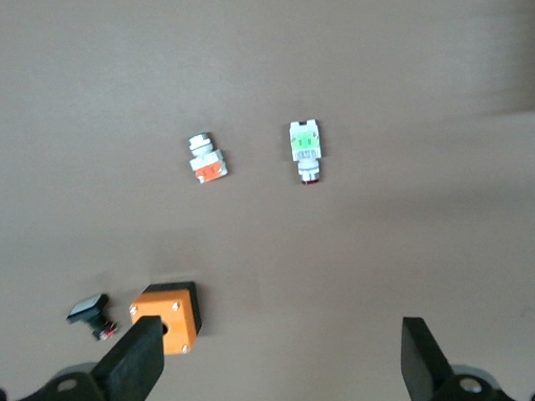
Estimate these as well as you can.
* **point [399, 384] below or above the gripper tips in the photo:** below
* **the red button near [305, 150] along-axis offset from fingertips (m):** 0.37
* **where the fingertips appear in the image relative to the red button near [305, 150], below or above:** below
